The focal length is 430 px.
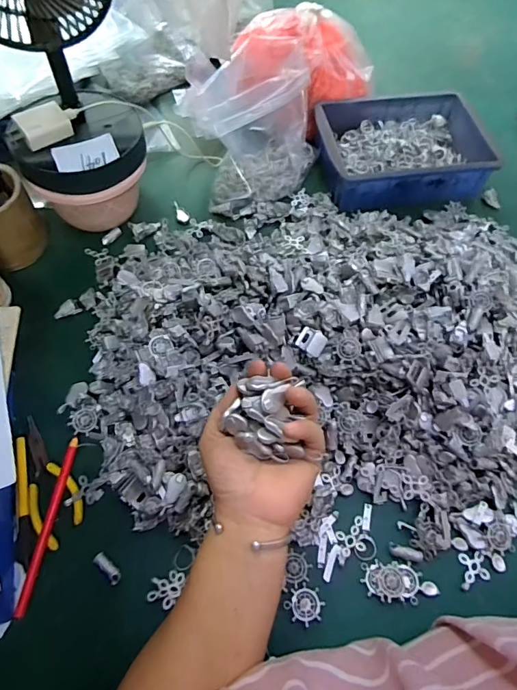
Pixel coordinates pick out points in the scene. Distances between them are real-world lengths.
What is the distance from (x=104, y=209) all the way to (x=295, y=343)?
0.305 m

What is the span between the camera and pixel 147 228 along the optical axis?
1.995ft

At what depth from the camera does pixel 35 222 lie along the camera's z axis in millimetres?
563

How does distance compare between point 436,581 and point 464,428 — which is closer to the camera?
point 436,581

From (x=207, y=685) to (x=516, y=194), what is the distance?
74.5 cm

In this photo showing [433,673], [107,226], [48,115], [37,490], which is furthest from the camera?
[107,226]

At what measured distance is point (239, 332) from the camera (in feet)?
1.519

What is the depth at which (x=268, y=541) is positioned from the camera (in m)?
0.295

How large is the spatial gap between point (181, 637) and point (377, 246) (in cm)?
44.5

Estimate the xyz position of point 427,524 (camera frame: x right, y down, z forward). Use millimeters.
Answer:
(165, 175, 425)

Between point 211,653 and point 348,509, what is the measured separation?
0.198 metres

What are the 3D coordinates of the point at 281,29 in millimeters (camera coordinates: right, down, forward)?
(31, -426, 586)

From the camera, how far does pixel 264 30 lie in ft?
1.953

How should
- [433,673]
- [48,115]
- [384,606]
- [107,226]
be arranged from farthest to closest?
1. [107,226]
2. [48,115]
3. [384,606]
4. [433,673]

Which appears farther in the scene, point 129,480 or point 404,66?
point 404,66

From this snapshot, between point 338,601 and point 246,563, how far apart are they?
0.529 feet

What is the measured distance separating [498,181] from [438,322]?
0.369m

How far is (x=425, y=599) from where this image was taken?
0.398 m

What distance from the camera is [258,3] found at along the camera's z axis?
2.644 ft

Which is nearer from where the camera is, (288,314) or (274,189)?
(288,314)

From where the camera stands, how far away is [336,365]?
456 millimetres

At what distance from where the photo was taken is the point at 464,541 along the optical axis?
0.423 meters

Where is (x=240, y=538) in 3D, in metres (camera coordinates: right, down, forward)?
(-0.012, 0.132, 0.297)
